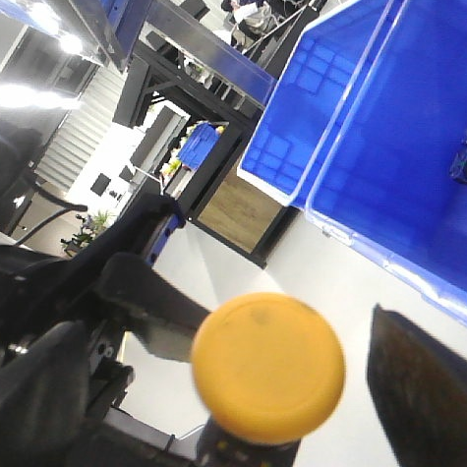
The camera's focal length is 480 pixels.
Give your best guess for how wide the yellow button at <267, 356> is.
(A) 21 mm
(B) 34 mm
(B) 34 mm
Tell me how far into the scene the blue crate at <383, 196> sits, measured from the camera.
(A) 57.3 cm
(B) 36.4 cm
(A) 57.3 cm
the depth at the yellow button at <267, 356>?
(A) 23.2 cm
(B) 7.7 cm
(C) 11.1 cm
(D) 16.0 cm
(C) 11.1 cm
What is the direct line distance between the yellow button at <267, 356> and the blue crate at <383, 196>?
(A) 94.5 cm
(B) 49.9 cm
(B) 49.9 cm
